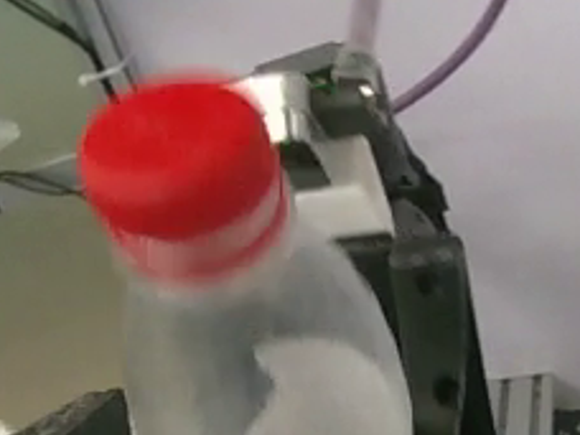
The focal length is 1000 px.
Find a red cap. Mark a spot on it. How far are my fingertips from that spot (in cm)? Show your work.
Where the fingertips would meet: at (415, 406), depth ≈ 14.9 cm
Red cap: at (176, 158), depth ≈ 15.0 cm
Forward = object depth − fingertip depth = 15.0 − 14.9 = 0.1 cm
Right of the fingertips ≈ -3.6 cm
Down from the fingertips ≈ -3.7 cm
Total distance = √(forward² + right² + down²) = √(0.1² + (-3.6)² + (-3.7)²) = 5.2 cm
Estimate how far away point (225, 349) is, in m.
0.184
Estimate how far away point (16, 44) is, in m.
0.831
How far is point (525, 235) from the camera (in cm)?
86.8
